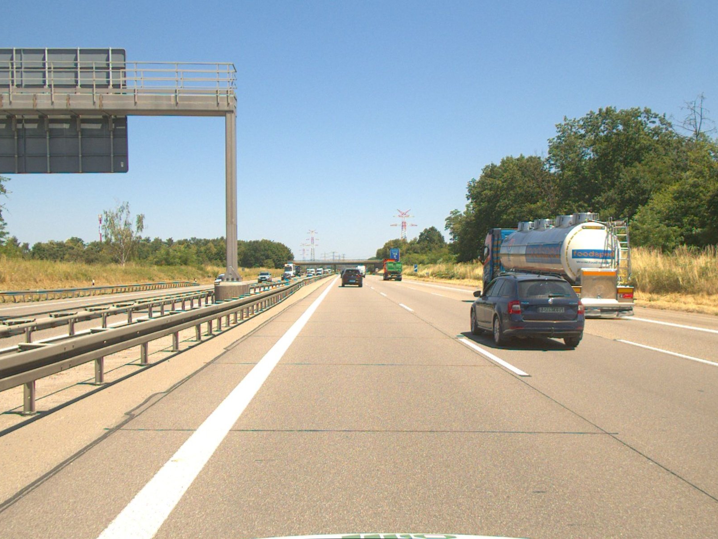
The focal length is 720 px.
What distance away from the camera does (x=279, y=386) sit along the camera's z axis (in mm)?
9655

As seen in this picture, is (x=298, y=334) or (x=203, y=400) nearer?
(x=203, y=400)

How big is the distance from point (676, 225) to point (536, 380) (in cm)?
5054

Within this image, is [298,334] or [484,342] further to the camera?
[298,334]

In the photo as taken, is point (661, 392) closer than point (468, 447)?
No

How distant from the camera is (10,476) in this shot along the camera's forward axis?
17.3ft

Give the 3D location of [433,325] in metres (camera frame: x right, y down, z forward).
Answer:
(2.10, 1.51, 20.37)

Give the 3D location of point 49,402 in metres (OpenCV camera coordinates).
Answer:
(-3.55, 1.45, 8.32)

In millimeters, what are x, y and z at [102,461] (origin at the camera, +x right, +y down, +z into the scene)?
(-2046, 1455, 5791)

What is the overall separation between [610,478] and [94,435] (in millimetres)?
4476

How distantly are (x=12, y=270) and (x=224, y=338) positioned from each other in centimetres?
4662

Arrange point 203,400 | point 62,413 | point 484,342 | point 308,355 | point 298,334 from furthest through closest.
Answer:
1. point 298,334
2. point 484,342
3. point 308,355
4. point 203,400
5. point 62,413

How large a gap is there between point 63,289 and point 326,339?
52022mm

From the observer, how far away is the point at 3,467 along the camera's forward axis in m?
5.58

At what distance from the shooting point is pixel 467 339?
16421 mm

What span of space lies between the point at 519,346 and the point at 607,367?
2006mm

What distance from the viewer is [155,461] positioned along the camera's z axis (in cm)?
582

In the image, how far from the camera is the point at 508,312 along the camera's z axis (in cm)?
1386

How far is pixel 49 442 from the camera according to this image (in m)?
6.40

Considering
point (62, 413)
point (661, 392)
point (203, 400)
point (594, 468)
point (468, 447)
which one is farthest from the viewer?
point (661, 392)

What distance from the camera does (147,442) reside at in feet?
21.0

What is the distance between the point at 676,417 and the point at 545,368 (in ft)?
13.5

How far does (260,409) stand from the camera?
26.4 feet
